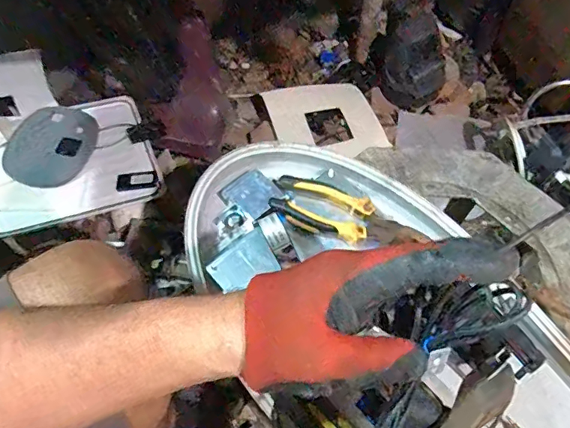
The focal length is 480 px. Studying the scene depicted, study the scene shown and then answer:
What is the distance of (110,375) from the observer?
0.287 meters

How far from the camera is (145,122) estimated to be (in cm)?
99.2

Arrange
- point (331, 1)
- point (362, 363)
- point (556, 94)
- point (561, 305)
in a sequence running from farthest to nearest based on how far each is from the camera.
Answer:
1. point (331, 1)
2. point (556, 94)
3. point (561, 305)
4. point (362, 363)

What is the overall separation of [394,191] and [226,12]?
0.851 m

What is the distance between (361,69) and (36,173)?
2.482ft

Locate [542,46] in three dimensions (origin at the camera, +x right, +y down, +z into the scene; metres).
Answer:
(0.636, -0.415, 1.152)

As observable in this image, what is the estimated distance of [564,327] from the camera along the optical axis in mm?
533

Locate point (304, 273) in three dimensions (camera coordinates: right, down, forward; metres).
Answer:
(0.012, 0.035, 0.280)

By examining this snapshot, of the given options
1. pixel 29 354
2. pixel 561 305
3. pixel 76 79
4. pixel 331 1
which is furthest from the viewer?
pixel 331 1

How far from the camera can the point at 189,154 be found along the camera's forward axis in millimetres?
1022

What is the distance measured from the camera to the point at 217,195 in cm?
57.6

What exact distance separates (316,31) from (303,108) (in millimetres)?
285

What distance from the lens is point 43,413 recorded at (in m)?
0.286

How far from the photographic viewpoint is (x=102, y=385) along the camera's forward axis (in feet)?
0.946

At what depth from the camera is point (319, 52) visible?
4.108ft

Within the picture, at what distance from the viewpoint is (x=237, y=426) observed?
0.823m

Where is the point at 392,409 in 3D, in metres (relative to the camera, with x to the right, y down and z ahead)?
(0.067, 0.121, 0.296)

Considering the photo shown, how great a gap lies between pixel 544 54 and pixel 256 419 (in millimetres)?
1071

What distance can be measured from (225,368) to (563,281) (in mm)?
452

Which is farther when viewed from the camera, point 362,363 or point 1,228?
point 1,228

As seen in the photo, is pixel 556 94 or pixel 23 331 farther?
pixel 556 94

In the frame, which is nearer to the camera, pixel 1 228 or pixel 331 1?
pixel 1 228

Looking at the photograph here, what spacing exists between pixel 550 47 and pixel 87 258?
118.5cm
